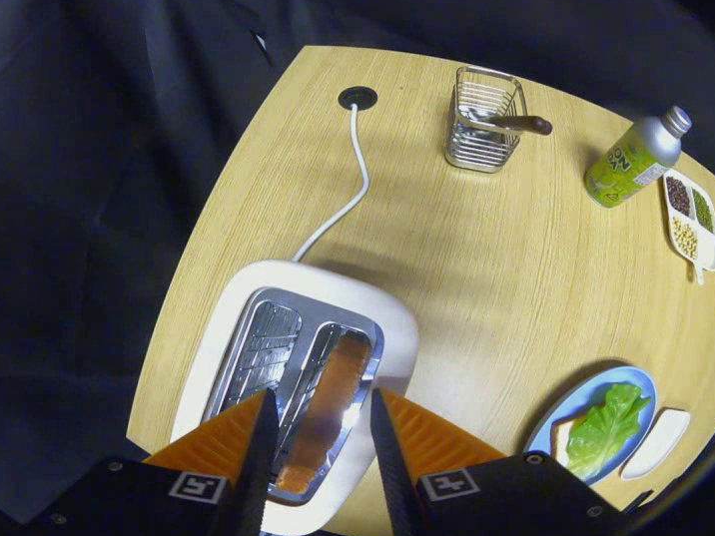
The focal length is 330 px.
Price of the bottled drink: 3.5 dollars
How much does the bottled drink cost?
3.5 dollars
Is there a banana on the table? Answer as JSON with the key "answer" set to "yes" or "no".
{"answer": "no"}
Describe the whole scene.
A gripper with orange and black fingers is positioned over a white toaster with a slice of bread in one of its slots. The toaster sits on a light wooden table along with a wire basket, a bottle, a small divided dish and a blue plate holding a lettuce leaf. Dark cloth surrounds the table.
Which is the more distant of pixel (311, 116) and pixel (455, 191)?
pixel (311, 116)
Which one is closer up, the white toaster at (394, 330) or the light wooden table at (473, 270)?
white toaster
What distance separates the white toaster at (394, 330) from the light wooden table at (473, 270) (inches)?
8.4
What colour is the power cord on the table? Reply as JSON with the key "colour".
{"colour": "white"}
